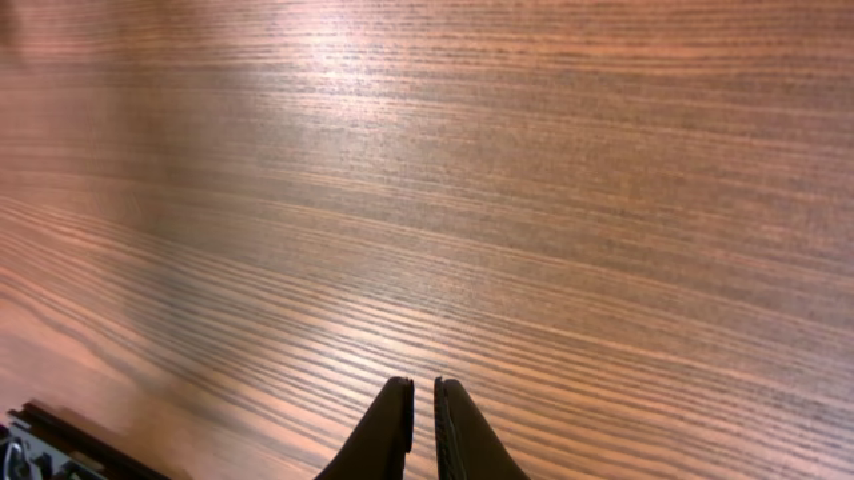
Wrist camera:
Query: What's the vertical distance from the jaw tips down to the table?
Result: 12.8 cm
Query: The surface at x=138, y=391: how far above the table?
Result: 0.0 cm
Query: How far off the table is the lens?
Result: 20.5 cm
